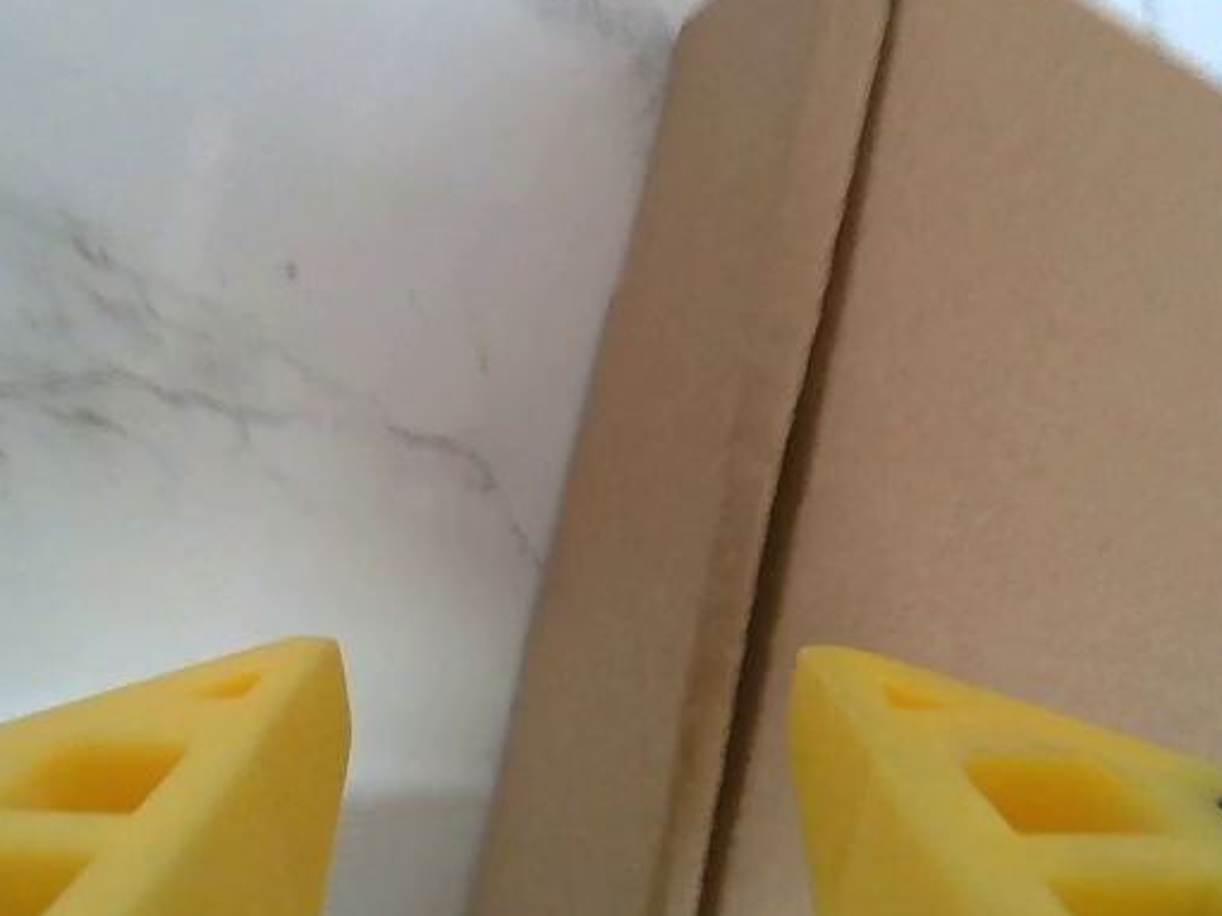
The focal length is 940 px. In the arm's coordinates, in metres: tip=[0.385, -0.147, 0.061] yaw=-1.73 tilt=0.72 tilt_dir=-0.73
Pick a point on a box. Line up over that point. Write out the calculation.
Box: pixel (962, 393)
Spot straight below the gripper: (430, 618)
Gap right in the image ~ 0.055 m
Gap up in the image ~ 0.032 m
Image right, in the arm's axes = (cos(yaw), sin(yaw)) = (cos(-1.73), sin(-1.73)) = (-0.159, -0.987)
Image up, in the arm's axes = (-sin(yaw), cos(yaw)) = (0.987, -0.159)
Move = gap right * image right + gap up * image up = 0.055 * (-0.159, -0.987) + 0.032 * (0.987, -0.159) = (0.023, -0.059) m
New position = tip + move = (0.385, -0.147) + (0.023, -0.059) = (0.408, -0.206) m
Distance to move = sqrt(0.023**2 + (-0.059)**2) = 0.063 m
Lined up already (within 0.02 m)? 0.063 >= 0.02, so no
